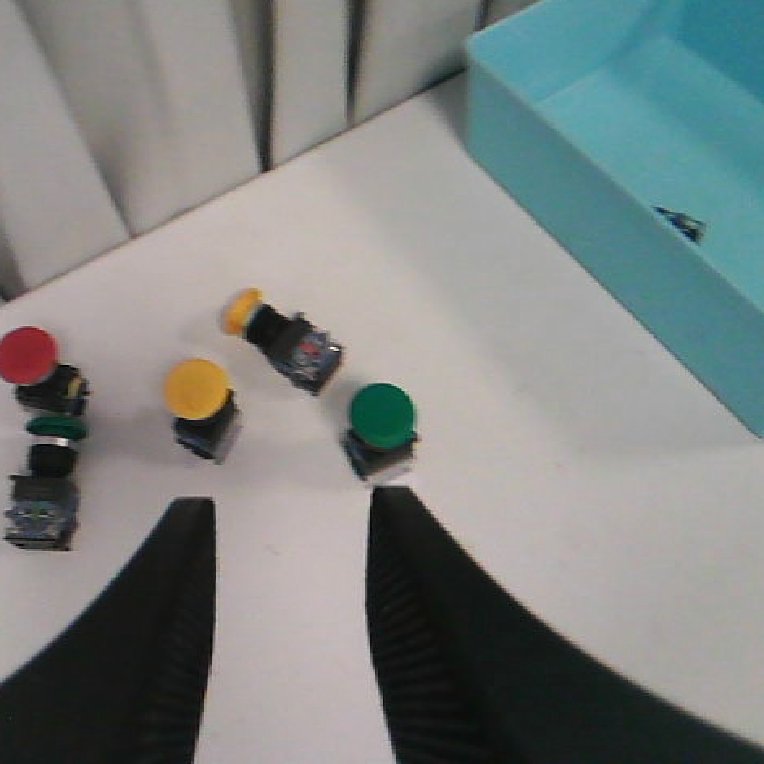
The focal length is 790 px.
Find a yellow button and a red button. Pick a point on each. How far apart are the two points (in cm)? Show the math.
Yellow button: at (196, 388), depth ~ 45.9 cm
Red button: at (28, 351), depth ~ 47.7 cm
Offset across the image ~ 10.5 cm
Depth offset = 47.7 - 45.9 = 1.8 cm
Distance = sqrt(offset across the image**2 + depth offset**2) = sqrt(10.5**2 + 1.8**2) = 10.7 cm
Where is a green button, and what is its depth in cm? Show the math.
Location: (380, 409)
Edge pixels: (349, 415), (414, 415)
Size in the image = 414 - 349 = 65 px
Actual size ~ 3.6 cm
Distance = focal length * actual size / size in the image = 790 * 3.6 / 65 = 43.8 cm
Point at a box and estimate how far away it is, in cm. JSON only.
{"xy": [621, 102], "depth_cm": 63.1}
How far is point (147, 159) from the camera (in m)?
0.55
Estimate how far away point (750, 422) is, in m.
0.50
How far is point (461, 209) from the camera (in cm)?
60.3
